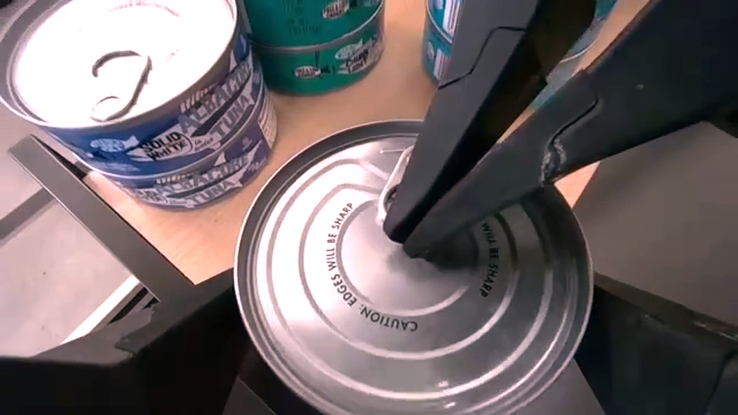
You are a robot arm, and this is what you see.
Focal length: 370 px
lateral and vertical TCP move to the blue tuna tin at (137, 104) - 9.0 cm to the left, 4.7 cm up
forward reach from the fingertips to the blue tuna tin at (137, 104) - 3.3 cm
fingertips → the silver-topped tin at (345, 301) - 2.7 cm
